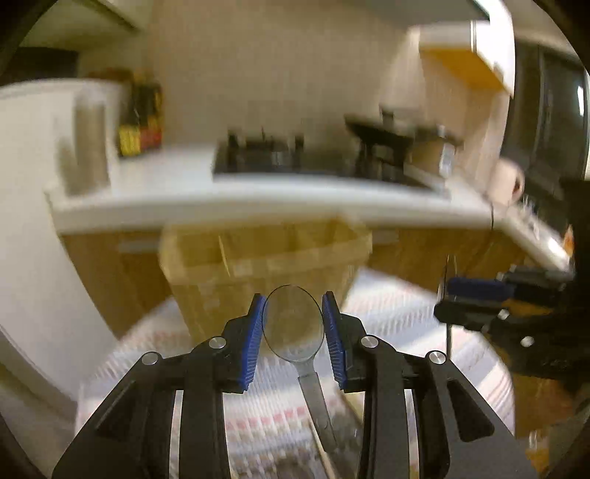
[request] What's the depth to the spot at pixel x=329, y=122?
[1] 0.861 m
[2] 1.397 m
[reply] [1]
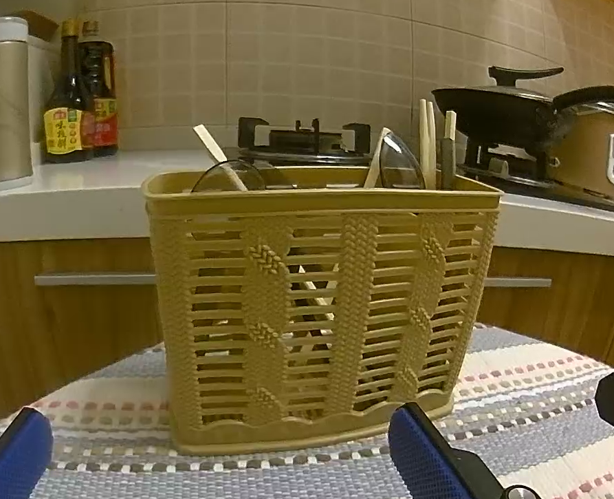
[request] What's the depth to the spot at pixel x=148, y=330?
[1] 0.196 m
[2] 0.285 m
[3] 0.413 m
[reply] [3]
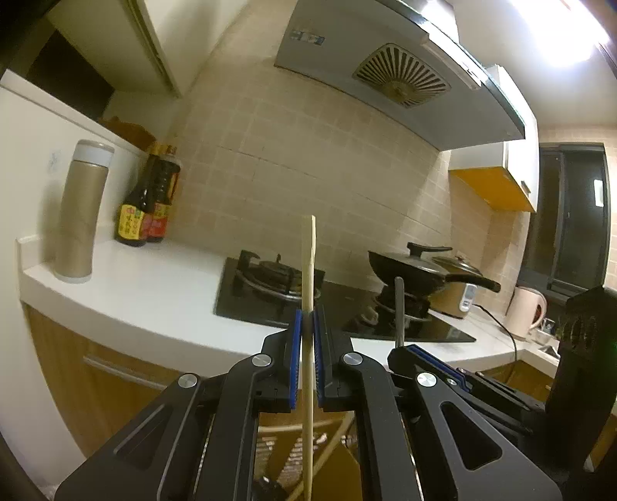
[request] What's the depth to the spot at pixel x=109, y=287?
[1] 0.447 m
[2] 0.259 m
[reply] [2]
